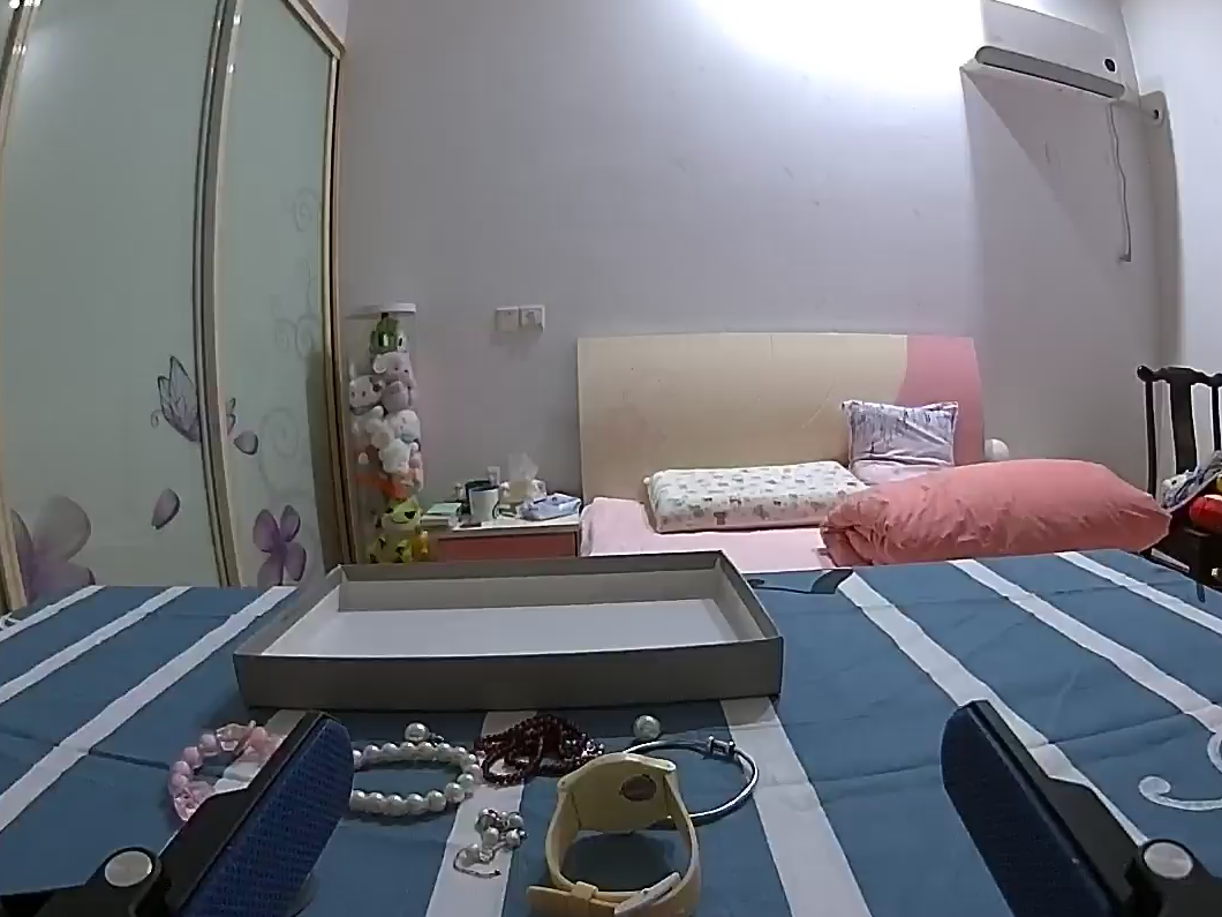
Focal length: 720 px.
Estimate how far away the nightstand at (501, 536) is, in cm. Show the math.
Real size ≈ 47.2 cm
Opposite edges: (430, 538), (579, 535)
Size in pixels = √((579 − 430)² + (538 − 535)²) = 149 px
Depth = focal length × real size / size in pixels = 720 × 47.2 / 149 = 228.1 cm
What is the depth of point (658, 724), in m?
0.350
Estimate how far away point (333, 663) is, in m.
0.371
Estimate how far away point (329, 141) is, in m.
2.175
